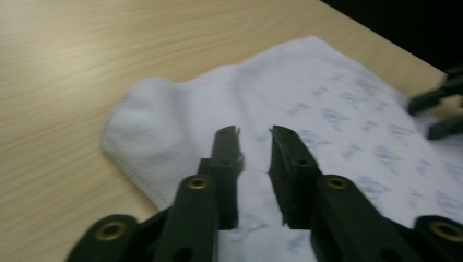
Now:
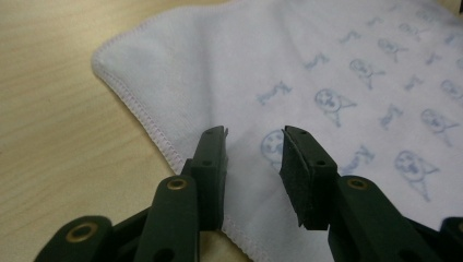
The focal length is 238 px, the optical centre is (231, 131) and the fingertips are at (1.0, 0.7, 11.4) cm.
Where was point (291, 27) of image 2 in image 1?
[246, 99]
